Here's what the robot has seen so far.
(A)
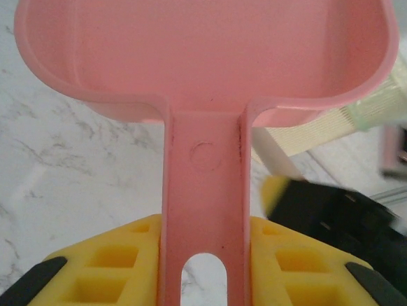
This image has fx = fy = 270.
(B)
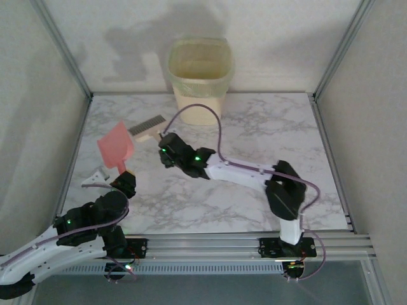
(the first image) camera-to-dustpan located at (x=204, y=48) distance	5 in
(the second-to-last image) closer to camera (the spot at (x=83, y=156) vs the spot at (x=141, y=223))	the spot at (x=141, y=223)
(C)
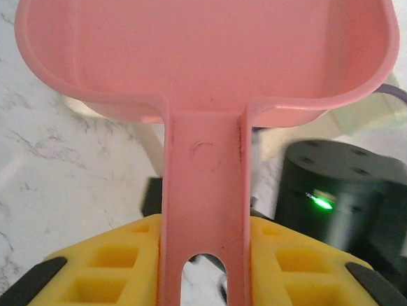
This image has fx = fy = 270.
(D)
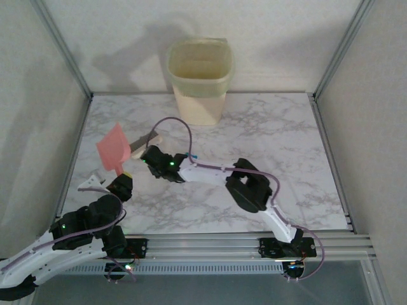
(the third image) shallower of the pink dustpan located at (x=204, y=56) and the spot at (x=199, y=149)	the spot at (x=199, y=149)
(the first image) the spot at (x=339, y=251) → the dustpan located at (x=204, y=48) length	4 in
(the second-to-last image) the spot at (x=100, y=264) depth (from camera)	3 in
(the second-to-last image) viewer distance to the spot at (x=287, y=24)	5 in
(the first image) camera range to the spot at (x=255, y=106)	3 in
